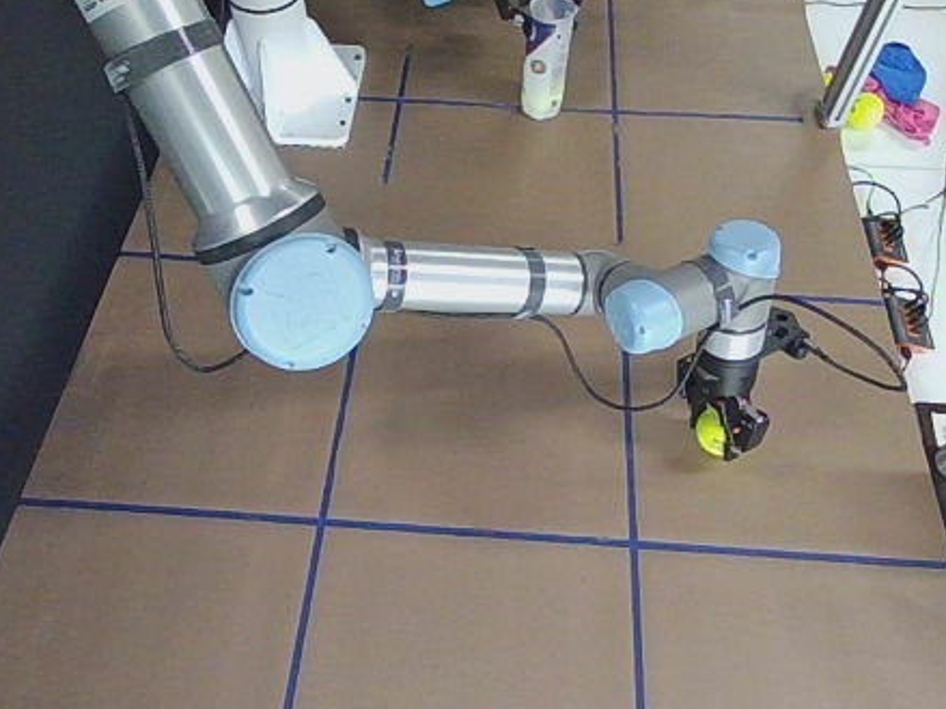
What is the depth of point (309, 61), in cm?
137.4
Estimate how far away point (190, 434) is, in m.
1.093
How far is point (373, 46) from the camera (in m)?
1.564
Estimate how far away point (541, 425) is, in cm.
110.0
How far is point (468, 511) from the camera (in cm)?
102.8
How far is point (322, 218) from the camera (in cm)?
65.6
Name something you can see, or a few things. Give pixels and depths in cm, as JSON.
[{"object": "pink cloth", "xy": [919, 119], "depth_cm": 157.8}, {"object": "blue cloth", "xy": [897, 67], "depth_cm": 167.9}]
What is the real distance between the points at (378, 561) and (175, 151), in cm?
59.3
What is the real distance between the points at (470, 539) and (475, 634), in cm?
11.3
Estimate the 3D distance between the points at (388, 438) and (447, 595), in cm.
22.5
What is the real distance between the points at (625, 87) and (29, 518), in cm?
119.8
